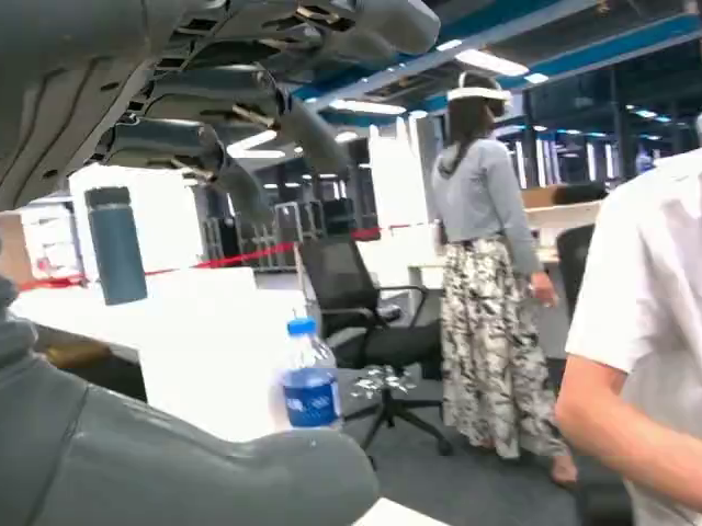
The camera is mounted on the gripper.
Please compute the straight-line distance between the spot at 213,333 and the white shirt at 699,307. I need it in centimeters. 54 centimeters
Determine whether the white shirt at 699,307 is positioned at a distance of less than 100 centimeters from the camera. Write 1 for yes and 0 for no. 1
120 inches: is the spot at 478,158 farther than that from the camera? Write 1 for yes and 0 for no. 0
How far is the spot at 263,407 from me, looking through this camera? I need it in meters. 0.56 meters
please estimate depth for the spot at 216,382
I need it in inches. 21 inches
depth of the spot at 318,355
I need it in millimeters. 550 millimeters
